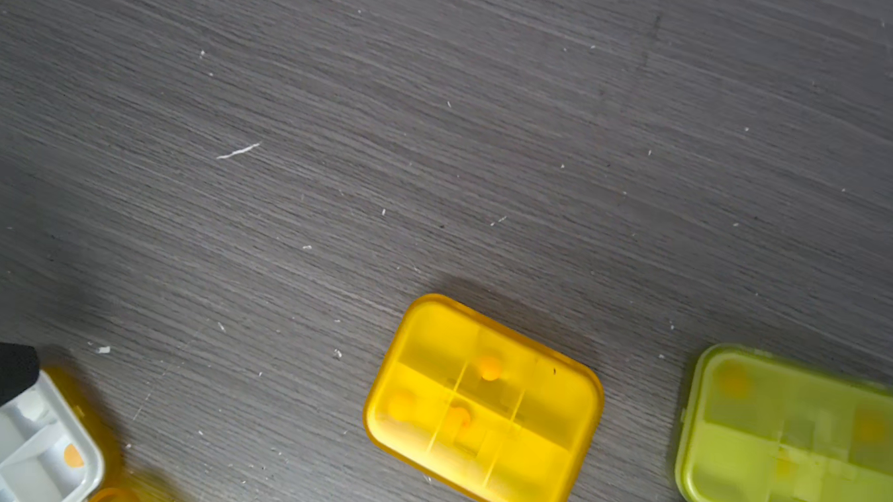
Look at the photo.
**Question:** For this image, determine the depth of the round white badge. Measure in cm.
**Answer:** Round white badge not visible.

**Question:** Do you have the closed amber pillbox in sight?
**Answer:** Yes.

